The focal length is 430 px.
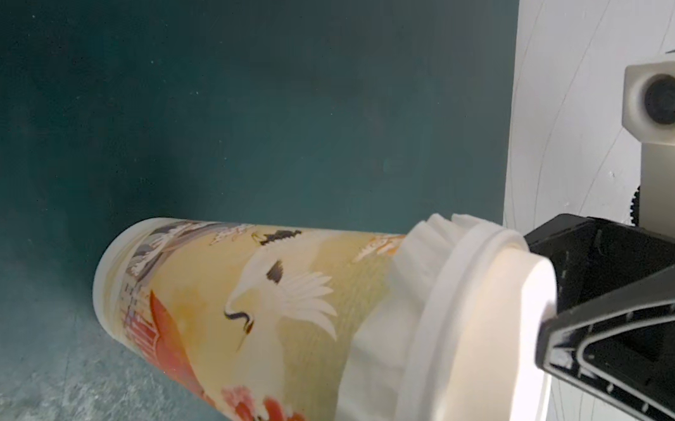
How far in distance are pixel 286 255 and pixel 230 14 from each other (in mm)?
157

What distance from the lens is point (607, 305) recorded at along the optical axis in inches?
5.11

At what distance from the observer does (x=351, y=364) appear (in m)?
0.095

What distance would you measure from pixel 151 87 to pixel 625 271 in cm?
22.7

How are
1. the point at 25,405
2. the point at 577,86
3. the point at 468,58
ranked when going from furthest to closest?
the point at 577,86 → the point at 468,58 → the point at 25,405

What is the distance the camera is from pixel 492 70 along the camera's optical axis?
0.564 metres

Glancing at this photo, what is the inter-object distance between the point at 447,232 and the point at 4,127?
0.163 m

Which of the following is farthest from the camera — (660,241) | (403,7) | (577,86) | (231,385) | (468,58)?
(577,86)

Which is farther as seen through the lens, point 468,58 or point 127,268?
point 468,58

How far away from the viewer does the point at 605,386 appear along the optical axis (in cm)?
14.7

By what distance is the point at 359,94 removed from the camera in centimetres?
33.1

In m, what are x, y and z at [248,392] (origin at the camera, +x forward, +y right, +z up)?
(0.121, -0.024, -0.048)

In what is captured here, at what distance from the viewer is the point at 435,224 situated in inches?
4.29

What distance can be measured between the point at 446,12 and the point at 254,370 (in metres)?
0.415

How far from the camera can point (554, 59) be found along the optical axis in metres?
0.655

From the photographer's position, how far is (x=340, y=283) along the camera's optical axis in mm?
112

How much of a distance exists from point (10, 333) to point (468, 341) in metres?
0.175

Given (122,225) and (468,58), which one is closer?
(122,225)

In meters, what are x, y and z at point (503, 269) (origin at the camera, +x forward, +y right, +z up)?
(0.094, 0.039, -0.013)

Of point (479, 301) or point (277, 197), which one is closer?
point (479, 301)

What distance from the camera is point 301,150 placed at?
0.942 ft

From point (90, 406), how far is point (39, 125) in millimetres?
114

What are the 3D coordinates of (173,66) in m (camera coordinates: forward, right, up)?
(0.215, -0.076, 0.064)
